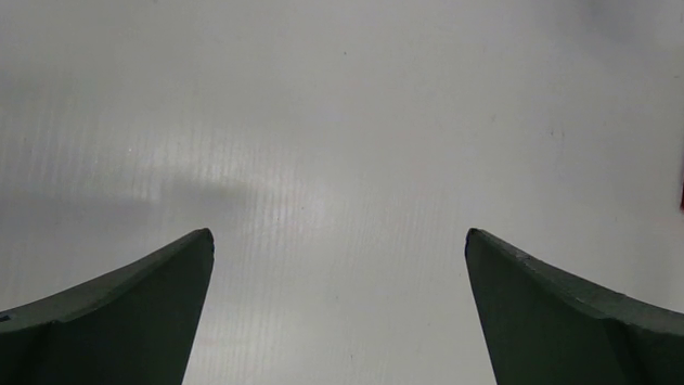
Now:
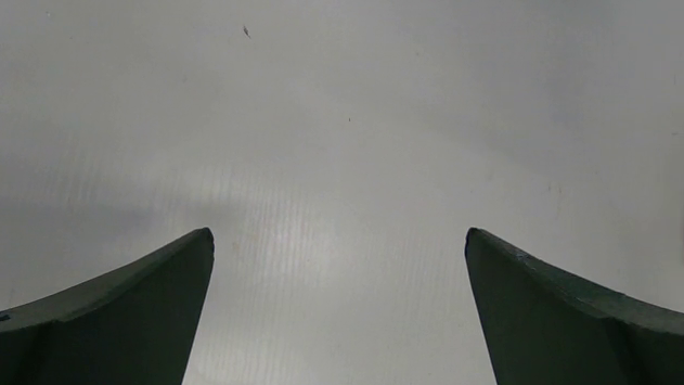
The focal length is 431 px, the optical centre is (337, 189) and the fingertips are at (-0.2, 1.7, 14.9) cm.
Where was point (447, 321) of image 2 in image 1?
[446, 271]
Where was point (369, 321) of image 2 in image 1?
[367, 272]
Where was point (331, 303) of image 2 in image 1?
[327, 253]
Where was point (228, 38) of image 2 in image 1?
out of view
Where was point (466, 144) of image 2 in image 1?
[469, 85]
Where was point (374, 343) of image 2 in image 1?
[372, 294]
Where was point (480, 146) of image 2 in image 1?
[484, 88]
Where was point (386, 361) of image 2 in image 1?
[385, 312]
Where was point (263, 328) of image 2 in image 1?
[257, 282]
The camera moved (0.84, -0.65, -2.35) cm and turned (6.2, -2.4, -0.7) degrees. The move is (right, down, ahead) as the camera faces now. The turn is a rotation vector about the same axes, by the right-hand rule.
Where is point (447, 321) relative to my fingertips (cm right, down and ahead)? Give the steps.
Same point in image 1: (446, 271)
Lens distortion: small
Corrected for the turn = (446, 271) rotated by (-6.2, 2.4, 0.7) degrees = (467, 323)
Parallax in x = 467 - 447 = 20 px
Pixels from centre = 467 - 337 = 130 px
Depth = (focal length × move right - pixels from centre × move ahead) / parallax = (431 × 0.84 - 130 × (-2.35)) / 20 = (362.04 - (-305.5)) / 20 = 667.54 / 20 = 33.4 cm
Right of the camera = (x - centre x) × depth / focal length = (447 - 337) × 33.4 / 431 = 8.5 cm
Down from the camera = (y - centre y) × depth / focal length = (321 - 189) × 33.4 / 431 = 10.2 cm
From the fingertips = (right, down, depth) - fingertips = (8.5, 10.2, 33.4) - (-0.2, 1.7, 14.9) = (8.7, 8.5, 18.5) cm
Between the fingers? no
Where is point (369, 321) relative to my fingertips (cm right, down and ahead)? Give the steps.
Same point in image 1: (367, 272)
Lens distortion: small
Corrected for the turn = (367, 272) rotated by (-6.2, 2.4, 0.7) degrees = (385, 323)
Parallax in x = 385 - 369 = 16 px
Pixels from centre = 385 - 337 = 48 px
Depth = (focal length × move right - pixels from centre × move ahead) / parallax = (431 × 0.84 - 48 × (-2.35)) / 16 = (362.04 - (-112.8)) / 16 = 474.84 / 16 = 29.7 cm
Right of the camera = (x - centre x) × depth / focal length = (369 - 337) × 29.7 / 431 = 2.2 cm
Down from the camera = (y - centre y) × depth / focal length = (321 - 189) × 29.7 / 431 = 9.1 cm
From the fingertips = (right, down, depth) - fingertips = (2.2, 9.1, 29.7) - (-0.2, 1.7, 14.9) = (2.4, 7.4, 14.8) cm
Between the fingers? no
